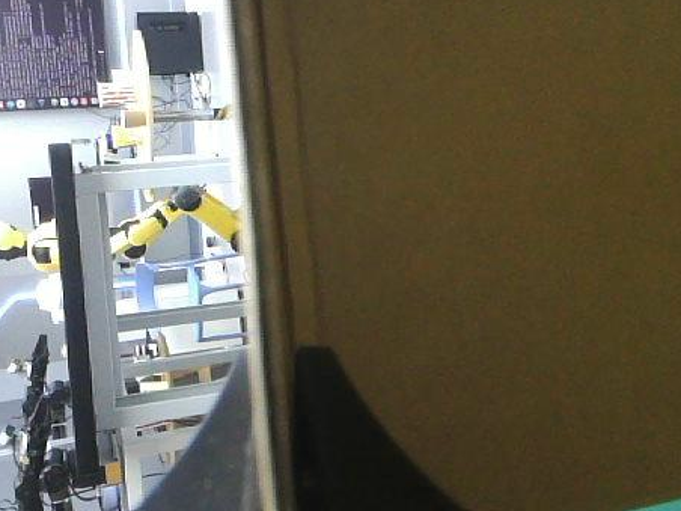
**Question:** At what distance from the camera does the spot at pixel (80, 65) appear in meters? Digits only.
**Answer:** 4.50

**Question:** Determine whether the spot at pixel (47, 400) or the spot at pixel (422, 510) is closer to the camera.
**Answer:** spot at pixel (422, 510)

**Question:** Estimate the real-world distance between the spot at pixel (342, 385) and the spot at pixel (202, 77). [meters] Digits only.
**Answer:** 4.57

**Question:** The spot at pixel (202, 77) is how far from the camera in meters? Digits only.
**Answer:** 4.45

**Question:** Can you tell me whether the spot at pixel (154, 183) or the spot at pixel (119, 143) is closer to the camera?
**Answer:** spot at pixel (154, 183)

